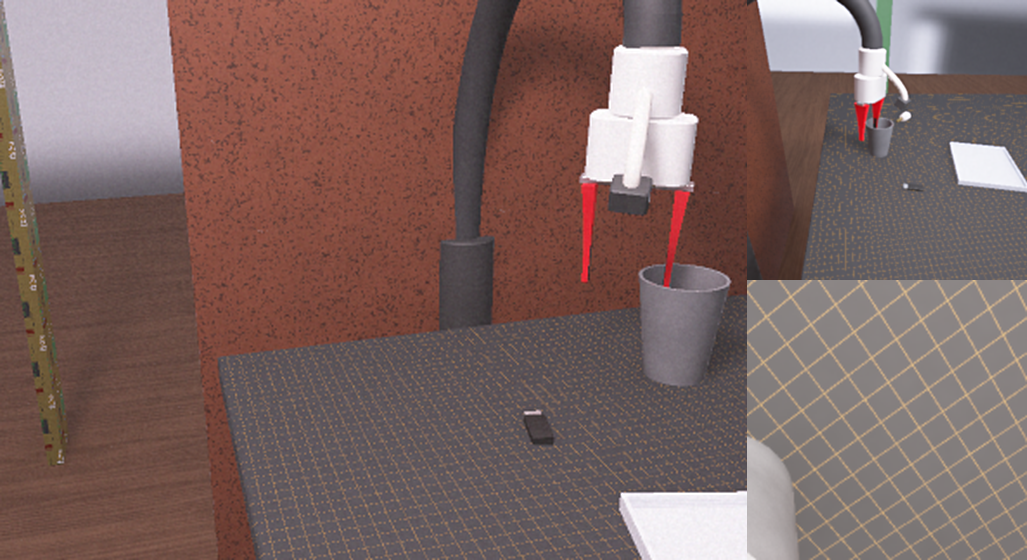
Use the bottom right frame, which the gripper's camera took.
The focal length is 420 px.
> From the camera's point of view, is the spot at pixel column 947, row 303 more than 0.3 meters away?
No
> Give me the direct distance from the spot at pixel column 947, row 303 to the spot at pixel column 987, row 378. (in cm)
Roughly 3.5 centimeters
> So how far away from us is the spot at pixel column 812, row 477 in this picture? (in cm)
Roughly 19.1 centimeters
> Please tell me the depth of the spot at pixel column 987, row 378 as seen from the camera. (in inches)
Roughly 7.4 inches
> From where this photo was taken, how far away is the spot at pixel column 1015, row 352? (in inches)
Roughly 7.4 inches
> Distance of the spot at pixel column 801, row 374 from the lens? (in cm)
Roughly 17.9 centimeters
